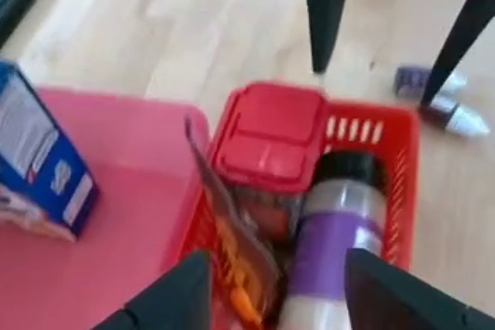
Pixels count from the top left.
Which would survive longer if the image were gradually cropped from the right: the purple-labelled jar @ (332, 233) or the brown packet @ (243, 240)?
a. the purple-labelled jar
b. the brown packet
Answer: b
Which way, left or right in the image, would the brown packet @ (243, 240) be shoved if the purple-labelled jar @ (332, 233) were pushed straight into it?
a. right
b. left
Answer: b
